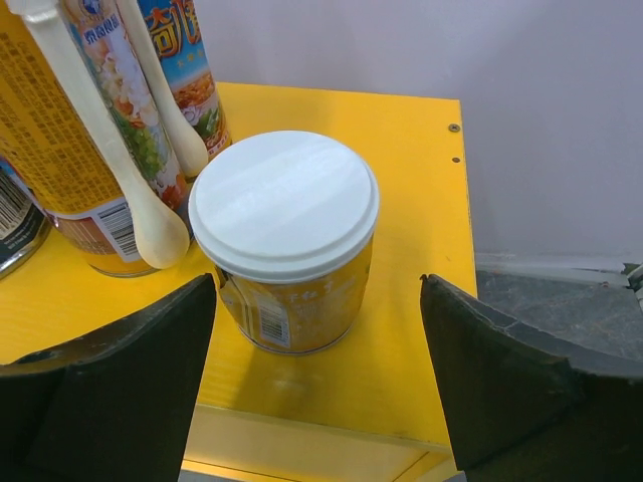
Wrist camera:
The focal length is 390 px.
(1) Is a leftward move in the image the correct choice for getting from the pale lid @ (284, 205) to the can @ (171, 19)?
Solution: yes
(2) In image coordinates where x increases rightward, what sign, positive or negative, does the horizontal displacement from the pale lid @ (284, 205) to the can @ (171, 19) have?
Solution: negative
